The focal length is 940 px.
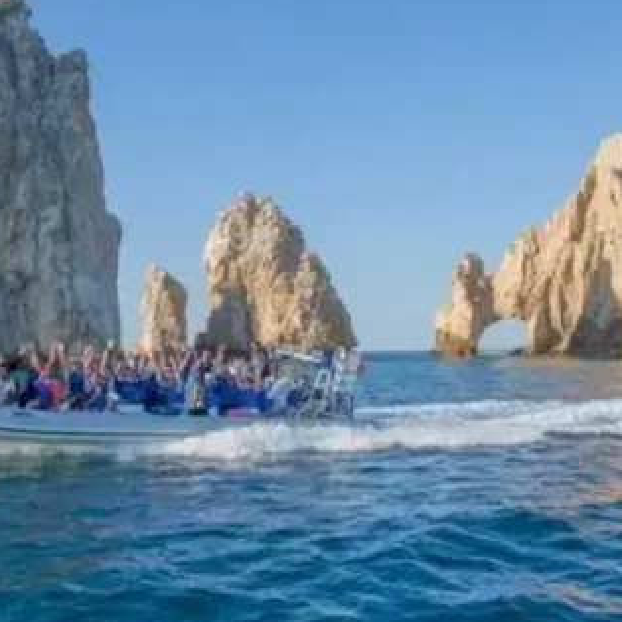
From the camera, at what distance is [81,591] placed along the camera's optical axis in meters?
10.5

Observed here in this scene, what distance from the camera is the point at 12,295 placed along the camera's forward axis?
7229cm

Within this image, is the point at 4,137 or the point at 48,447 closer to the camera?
the point at 48,447

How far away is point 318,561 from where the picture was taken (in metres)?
11.9

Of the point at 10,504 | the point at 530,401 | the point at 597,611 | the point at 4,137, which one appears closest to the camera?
the point at 597,611

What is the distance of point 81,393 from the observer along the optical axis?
73.7 feet

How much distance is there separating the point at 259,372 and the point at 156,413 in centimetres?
424

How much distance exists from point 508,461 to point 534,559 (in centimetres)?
901

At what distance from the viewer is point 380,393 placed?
50396 mm

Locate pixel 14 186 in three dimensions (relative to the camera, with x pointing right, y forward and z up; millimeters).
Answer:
(-23206, 73273, 9684)

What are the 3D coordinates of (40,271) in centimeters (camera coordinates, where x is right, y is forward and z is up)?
(-2095, 7202, 303)

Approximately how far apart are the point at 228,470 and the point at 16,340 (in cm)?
5553

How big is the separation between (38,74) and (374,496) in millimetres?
71512

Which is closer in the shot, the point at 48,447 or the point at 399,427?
the point at 48,447

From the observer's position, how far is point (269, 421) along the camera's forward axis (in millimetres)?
23498

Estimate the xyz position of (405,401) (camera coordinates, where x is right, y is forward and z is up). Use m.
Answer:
(4.18, 41.79, -4.07)

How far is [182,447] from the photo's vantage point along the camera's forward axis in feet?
72.3

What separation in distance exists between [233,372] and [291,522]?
410 inches

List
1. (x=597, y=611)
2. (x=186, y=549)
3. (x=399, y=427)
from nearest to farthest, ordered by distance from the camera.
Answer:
(x=597, y=611) < (x=186, y=549) < (x=399, y=427)

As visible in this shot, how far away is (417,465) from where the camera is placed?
66.8 feet

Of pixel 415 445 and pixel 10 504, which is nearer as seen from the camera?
pixel 10 504

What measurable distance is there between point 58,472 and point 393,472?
7041mm

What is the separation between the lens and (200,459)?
21.2 metres
